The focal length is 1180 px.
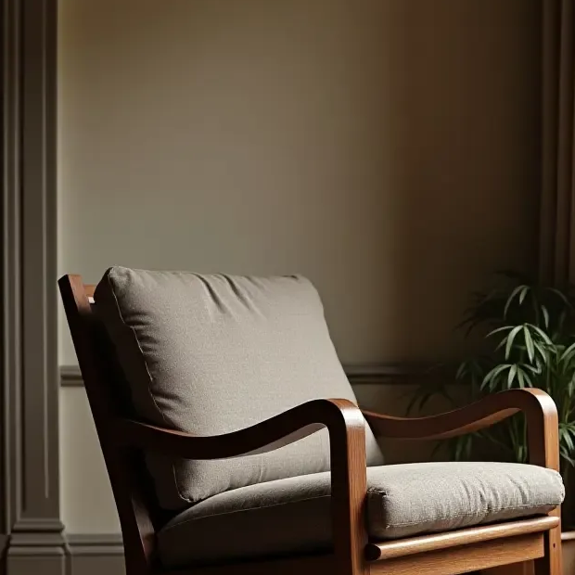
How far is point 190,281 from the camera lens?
2.44 metres

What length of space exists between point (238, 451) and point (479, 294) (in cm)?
146

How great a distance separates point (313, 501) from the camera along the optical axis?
1938mm

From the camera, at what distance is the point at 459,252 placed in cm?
339

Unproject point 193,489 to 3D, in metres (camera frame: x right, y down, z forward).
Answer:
(-0.17, 0.37, 2.17)

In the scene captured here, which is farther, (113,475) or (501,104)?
(501,104)

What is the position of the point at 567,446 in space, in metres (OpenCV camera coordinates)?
(0.69, 0.39, 2.87)

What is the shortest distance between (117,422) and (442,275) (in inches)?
55.6

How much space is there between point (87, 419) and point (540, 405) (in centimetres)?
147

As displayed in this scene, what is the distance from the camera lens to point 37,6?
3.30m

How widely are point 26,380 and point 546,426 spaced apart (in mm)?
1572

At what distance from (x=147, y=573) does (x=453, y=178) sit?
1.66m

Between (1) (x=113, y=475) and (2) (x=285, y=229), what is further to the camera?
(2) (x=285, y=229)

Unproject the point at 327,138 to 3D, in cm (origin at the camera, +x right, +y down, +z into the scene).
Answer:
(12, -43, 338)

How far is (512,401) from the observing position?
2.29 metres

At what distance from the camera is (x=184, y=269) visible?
3.35 metres

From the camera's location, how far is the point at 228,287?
250 centimetres

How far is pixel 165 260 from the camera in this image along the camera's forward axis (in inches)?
132

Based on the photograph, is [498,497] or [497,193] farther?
[497,193]

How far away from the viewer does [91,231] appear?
333 cm

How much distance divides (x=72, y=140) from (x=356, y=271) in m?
0.88
